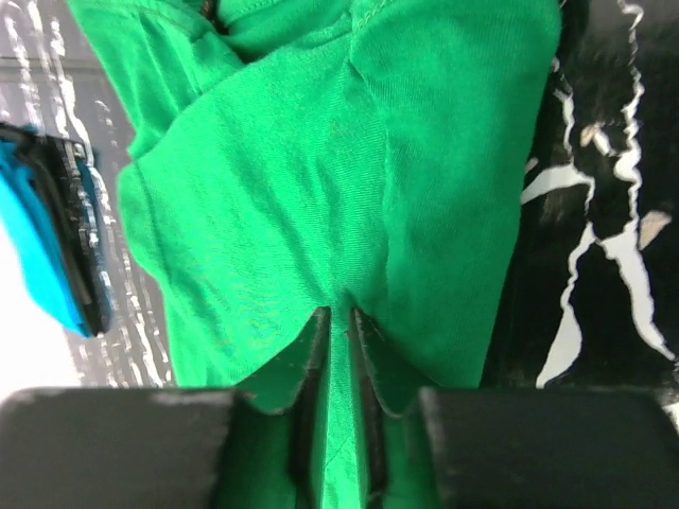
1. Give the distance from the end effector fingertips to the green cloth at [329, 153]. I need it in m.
~0.057 m
